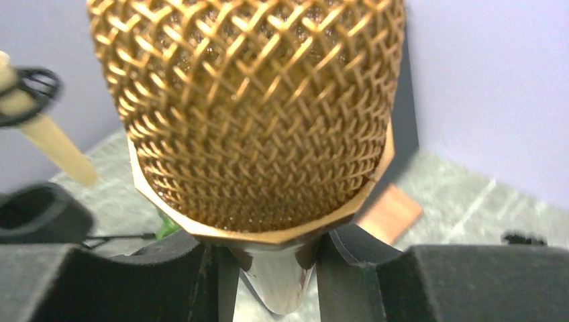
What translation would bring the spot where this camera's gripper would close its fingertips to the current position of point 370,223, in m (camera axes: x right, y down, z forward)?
(0.153, 0.099, 0.383)

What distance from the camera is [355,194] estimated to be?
0.07 meters

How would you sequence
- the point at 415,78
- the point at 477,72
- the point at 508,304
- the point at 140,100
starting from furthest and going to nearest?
the point at 415,78 > the point at 477,72 > the point at 140,100 > the point at 508,304

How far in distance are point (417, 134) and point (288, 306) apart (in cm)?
55.5

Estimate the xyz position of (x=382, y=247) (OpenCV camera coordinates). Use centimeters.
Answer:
(2.5, 2.3, 7.7)

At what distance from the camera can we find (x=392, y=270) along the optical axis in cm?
4.2

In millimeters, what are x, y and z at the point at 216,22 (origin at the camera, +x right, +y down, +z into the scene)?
(-12, -22, 46)

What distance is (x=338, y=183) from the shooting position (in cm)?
6.7

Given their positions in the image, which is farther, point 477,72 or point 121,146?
point 121,146

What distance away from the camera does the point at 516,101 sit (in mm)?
484

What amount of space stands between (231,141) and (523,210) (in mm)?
700

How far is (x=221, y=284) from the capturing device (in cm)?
9.3

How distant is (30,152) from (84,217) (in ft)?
1.70

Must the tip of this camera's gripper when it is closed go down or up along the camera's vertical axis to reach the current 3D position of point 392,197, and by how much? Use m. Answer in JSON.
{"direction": "down", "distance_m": 0.055}

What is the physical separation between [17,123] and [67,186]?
36.2 centimetres

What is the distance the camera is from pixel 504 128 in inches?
20.68

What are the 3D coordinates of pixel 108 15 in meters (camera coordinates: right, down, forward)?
(-0.030, -0.024, 0.047)

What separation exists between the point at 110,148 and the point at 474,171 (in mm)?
804

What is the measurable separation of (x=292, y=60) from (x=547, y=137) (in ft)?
2.07

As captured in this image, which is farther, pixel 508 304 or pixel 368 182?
pixel 368 182

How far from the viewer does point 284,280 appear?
10.7cm

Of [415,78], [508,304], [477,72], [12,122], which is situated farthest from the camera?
[415,78]

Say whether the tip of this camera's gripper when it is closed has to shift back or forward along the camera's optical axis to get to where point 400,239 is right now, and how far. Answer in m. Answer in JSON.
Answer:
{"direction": "forward", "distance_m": 0.378}

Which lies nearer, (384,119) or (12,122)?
(384,119)

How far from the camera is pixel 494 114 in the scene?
20.46 inches

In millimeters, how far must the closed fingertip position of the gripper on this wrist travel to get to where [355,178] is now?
84

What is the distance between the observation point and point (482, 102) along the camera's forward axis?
51.8 cm
